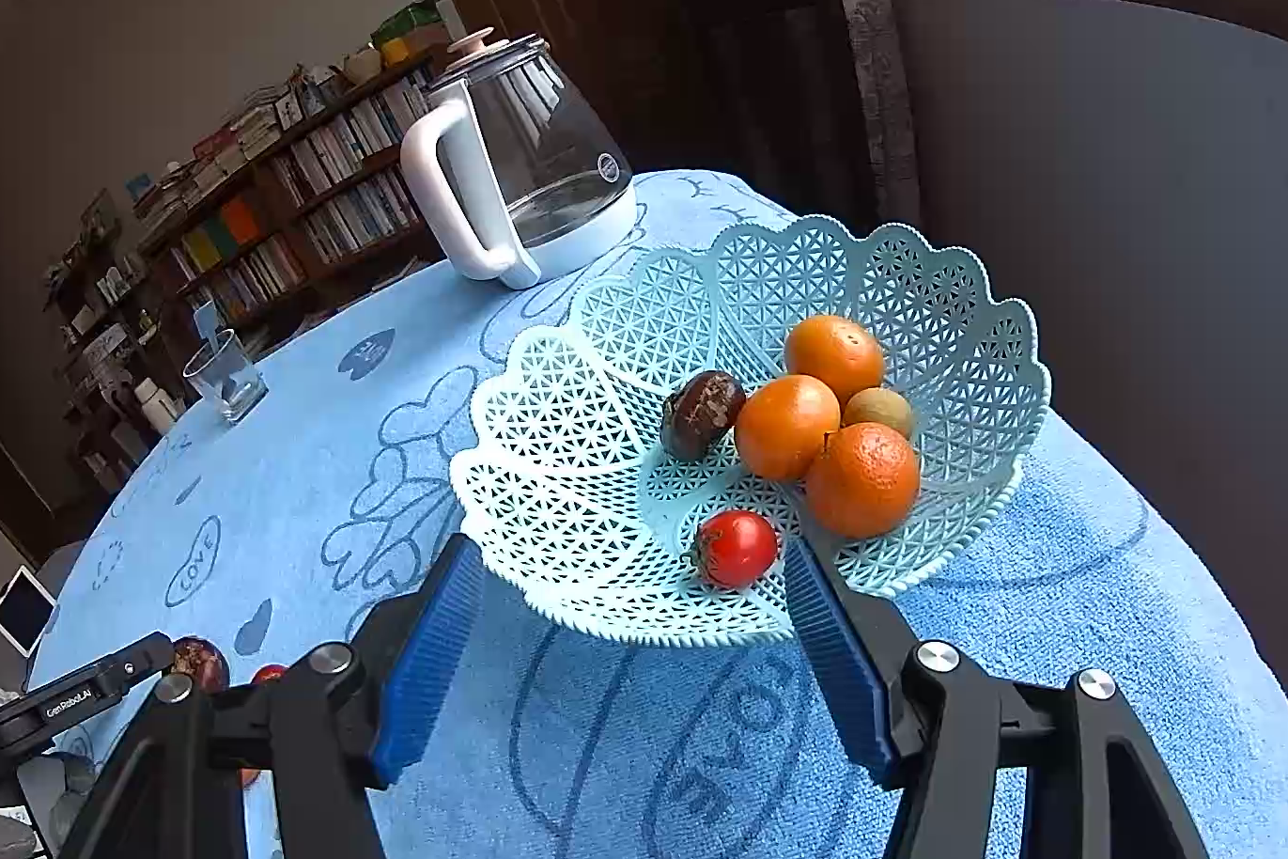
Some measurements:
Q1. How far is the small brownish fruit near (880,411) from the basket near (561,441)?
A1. 13.4cm.

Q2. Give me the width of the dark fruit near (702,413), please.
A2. 2.5cm.

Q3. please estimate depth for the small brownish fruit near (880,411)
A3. 19.3cm.

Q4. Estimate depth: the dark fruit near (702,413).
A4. 21.9cm.

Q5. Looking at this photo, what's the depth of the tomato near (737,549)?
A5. 17.4cm.

